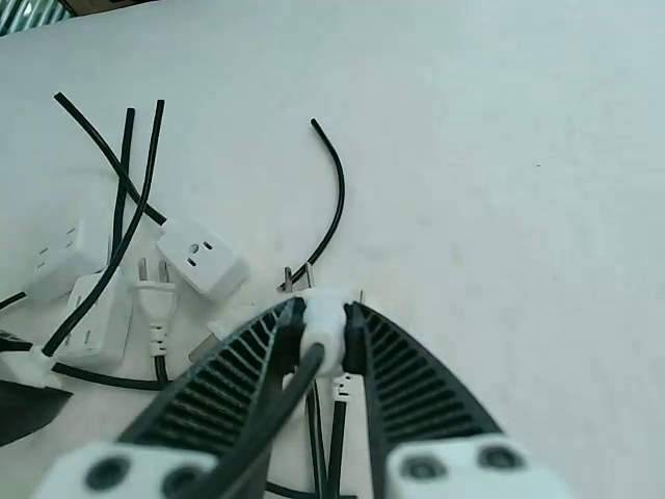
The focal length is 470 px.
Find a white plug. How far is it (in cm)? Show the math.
Location: (206, 262)
Edges: (181, 275), (217, 237)
Apparent span = √((217 - 181)² + (275 - 237)²) = 52 px
Physical span ≈ 2.7 cm
Distance from the camera = focal length × physical span / apparent span = 470 × 2.7 / 52 = 24.4 cm
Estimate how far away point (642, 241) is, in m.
0.219
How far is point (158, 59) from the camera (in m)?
0.358
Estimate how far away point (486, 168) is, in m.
0.254
